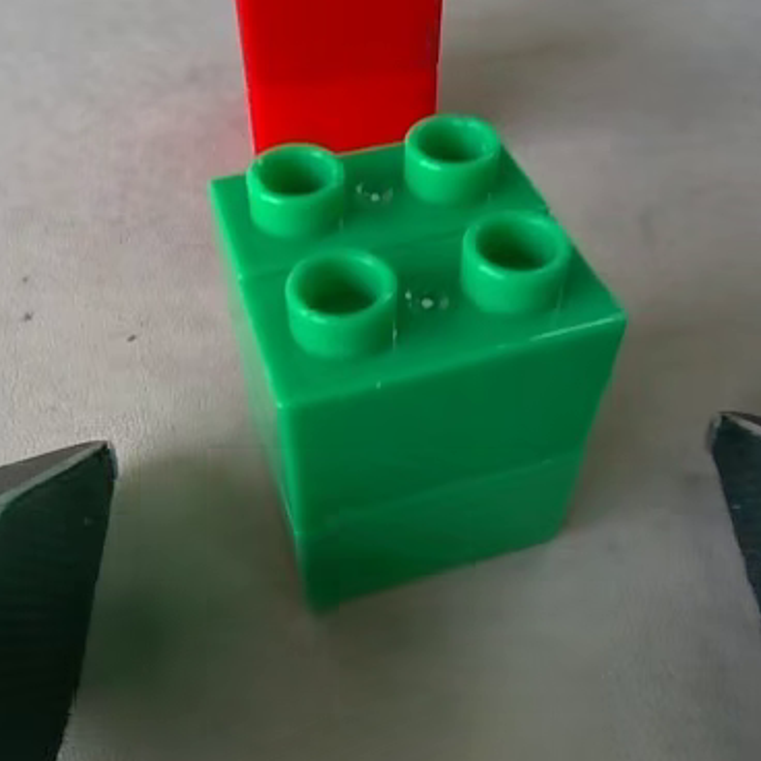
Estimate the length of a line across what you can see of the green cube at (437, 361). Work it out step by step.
True span ≈ 4.8 cm
Opposite edges: (375, 149), (494, 552)
Span in the image = √((494 − 375)² + (552 − 149)²) = 420 px
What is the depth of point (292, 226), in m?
0.081
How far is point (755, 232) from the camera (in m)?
0.127
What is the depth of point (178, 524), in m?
0.101
